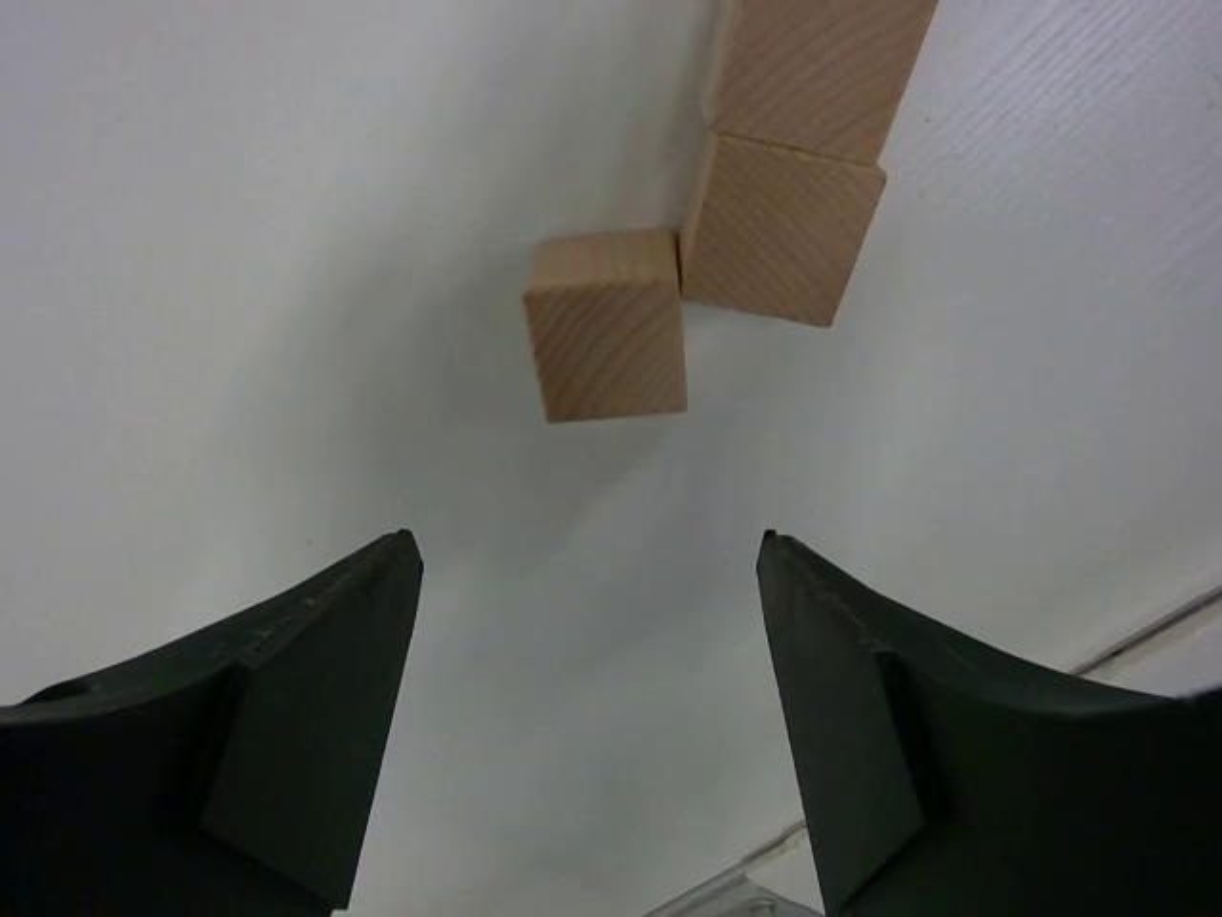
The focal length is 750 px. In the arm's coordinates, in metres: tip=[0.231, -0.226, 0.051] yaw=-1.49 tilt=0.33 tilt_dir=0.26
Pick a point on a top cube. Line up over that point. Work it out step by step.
Top cube: pixel (808, 75)
Going straight down, the gripper lands at: (601, 434)
Offset right in the picture ≈ 0.037 m
Offset up in the picture ≈ 0.084 m
Picture right, in the arm's axes = (cos(yaw), sin(yaw)) = (cos(-1.49), sin(-1.49)) = (0.081, -0.997)
Picture up, in the arm's axes = (-sin(yaw), cos(yaw)) = (0.997, 0.081)
Move = offset right · picture right + offset up · picture up = 0.037 · (0.081, -0.997) + 0.084 · (0.997, 0.081) = (0.087, -0.030) m
Target = tip + move = (0.231, -0.226) + (0.087, -0.030) = (0.318, -0.256) m
Distance to move = √(0.087² + (-0.030)²) = 0.092 m
Lined up already (within 0.02 m)? 0.092 ≥ 0.02, so no
